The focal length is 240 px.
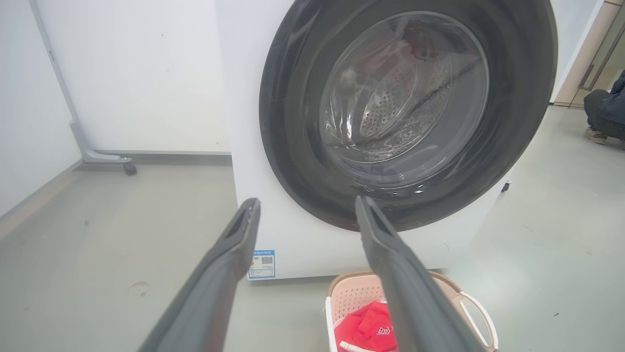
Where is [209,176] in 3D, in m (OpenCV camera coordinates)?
(-0.471, -0.051, 1.090)

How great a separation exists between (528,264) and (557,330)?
23.3 cm

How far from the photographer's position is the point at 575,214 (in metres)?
1.007

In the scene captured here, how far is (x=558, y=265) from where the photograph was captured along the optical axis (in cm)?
76.9

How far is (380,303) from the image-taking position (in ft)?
1.768

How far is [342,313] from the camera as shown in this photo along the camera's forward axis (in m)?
0.560

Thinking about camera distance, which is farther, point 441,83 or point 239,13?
point 441,83

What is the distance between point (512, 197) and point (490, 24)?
1.084m

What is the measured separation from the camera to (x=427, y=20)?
0.325 metres

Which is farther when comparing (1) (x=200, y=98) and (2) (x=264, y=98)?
(1) (x=200, y=98)

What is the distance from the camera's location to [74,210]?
836mm

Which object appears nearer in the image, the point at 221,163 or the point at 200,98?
the point at 200,98

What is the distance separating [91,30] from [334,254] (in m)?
1.103

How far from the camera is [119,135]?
102.3 centimetres

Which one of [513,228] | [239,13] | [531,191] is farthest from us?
[531,191]

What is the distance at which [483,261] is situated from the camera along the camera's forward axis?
76.7cm

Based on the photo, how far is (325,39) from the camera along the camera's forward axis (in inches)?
12.27

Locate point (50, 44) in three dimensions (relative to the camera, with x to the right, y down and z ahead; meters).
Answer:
(-0.939, -0.512, 0.790)

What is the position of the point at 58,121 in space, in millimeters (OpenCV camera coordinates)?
(-993, -258, 887)

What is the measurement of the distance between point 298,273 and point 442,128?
464 millimetres

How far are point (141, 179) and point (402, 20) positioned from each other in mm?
1142

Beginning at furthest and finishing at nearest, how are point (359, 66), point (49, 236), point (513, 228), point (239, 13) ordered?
point (513, 228) → point (49, 236) → point (359, 66) → point (239, 13)

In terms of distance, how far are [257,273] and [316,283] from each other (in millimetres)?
164
